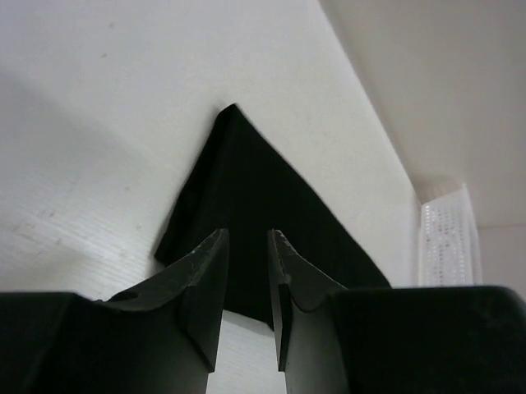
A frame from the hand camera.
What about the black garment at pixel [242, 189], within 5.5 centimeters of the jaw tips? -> no
